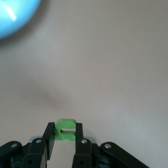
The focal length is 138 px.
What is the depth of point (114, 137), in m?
0.23
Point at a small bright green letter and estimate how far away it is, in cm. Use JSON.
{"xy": [59, 130], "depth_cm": 14.9}
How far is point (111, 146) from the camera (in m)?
0.11
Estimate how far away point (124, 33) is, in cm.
23.6
